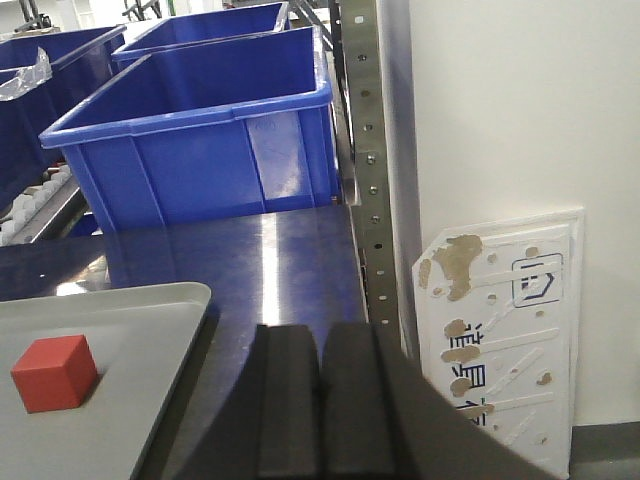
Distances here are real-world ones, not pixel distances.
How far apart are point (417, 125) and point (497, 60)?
0.486ft

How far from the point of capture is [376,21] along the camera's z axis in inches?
26.15

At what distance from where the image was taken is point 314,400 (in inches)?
3.41

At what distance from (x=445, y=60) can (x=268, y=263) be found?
0.462 metres

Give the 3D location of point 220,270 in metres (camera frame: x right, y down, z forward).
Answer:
(-0.098, 0.046, 0.488)

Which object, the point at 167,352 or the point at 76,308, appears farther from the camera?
the point at 76,308

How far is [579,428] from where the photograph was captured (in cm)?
105.6

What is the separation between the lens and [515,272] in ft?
2.883

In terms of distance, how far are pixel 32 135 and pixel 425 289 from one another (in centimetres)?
75.2

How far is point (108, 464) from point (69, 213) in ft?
1.814

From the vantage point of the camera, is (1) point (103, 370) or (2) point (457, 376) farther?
(2) point (457, 376)

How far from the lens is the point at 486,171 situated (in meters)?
0.824

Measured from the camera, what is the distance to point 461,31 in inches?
29.24

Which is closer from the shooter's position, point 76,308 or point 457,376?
point 76,308

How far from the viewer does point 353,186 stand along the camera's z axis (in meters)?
0.685

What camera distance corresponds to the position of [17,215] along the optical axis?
0.787m

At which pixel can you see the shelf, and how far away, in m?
[364, 151], 0.725 m

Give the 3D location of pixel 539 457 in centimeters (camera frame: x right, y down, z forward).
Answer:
(44.8, 48.0, 103.1)
